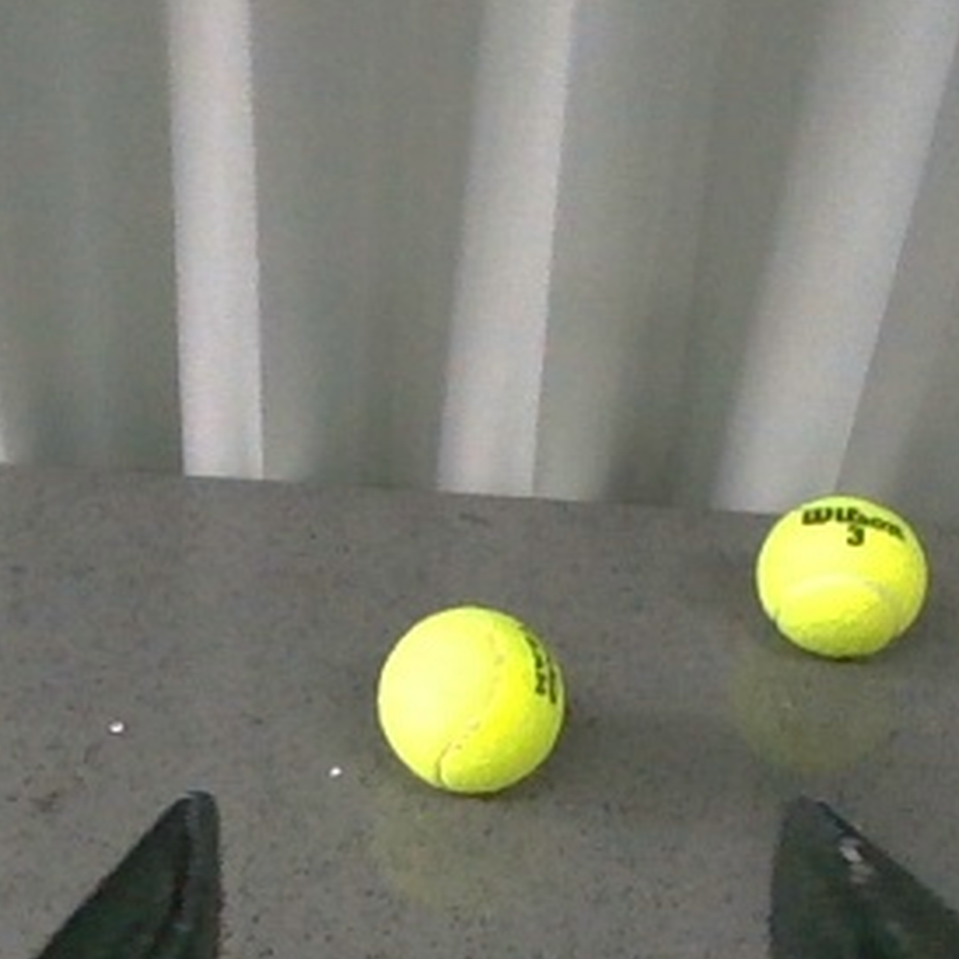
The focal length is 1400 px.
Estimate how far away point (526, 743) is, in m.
0.488
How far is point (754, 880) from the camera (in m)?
0.486
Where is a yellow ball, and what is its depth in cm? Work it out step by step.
Pixel: (838, 558)
Edge pixels: (757, 577), (925, 577)
Apparent size = 925 - 757 = 168 px
Actual size ≈ 6.8 cm
Distance from the camera = focal length * actual size / apparent size = 1400 * 6.8 / 168 = 56.7 cm
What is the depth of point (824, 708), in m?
0.575
